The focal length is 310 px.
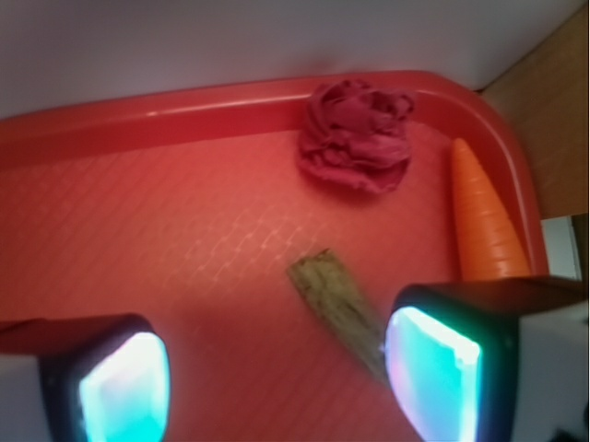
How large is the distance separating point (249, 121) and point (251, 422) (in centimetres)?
13.4

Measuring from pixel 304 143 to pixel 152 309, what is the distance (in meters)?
0.10

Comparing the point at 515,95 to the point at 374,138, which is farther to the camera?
the point at 515,95

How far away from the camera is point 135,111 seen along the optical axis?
0.13 metres

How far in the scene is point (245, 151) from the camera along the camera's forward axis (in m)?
0.14

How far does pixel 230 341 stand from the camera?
5.23 inches

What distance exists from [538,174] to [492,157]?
0.89 inches

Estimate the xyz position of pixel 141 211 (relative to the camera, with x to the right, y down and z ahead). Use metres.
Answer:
(-0.063, -0.006, 0.138)

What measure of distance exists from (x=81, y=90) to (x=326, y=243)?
0.12m

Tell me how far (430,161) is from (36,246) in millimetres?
193

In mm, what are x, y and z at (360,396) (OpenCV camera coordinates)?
(36, 77, 133)

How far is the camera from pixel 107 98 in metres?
0.13

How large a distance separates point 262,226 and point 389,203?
2.44 inches

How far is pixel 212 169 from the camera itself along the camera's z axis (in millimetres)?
142

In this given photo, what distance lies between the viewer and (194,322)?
0.436 ft

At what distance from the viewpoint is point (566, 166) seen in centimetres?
11.9

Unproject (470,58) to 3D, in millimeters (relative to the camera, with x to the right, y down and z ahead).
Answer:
(88, -77, 132)

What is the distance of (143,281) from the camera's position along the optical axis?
134mm

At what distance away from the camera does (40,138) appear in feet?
0.42

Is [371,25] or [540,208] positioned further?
[540,208]

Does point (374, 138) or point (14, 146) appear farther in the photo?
point (14, 146)
